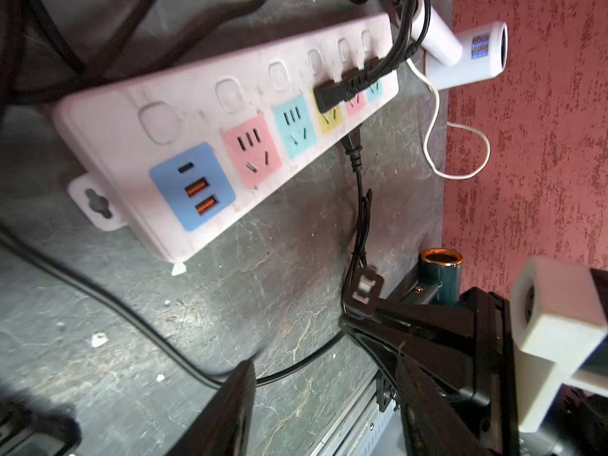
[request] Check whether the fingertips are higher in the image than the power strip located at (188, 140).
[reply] no
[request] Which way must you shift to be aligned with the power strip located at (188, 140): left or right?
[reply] left
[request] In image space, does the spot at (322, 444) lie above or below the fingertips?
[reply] below
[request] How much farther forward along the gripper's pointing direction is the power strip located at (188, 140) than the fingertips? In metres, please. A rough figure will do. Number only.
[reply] 0.07
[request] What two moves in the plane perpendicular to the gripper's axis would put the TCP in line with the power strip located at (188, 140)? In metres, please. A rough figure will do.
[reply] 0.07 left, 0.07 up
